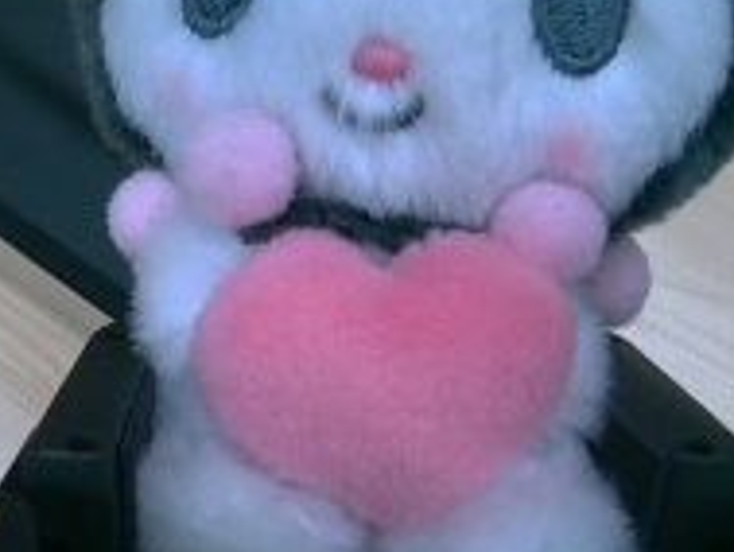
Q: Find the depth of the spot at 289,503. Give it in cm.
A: 7.5
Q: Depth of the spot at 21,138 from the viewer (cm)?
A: 30.9
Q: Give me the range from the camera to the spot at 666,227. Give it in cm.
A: 32.2
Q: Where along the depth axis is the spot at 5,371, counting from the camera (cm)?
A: 29.3
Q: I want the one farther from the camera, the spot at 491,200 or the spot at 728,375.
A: spot at 728,375
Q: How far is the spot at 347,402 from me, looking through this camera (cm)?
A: 7.2
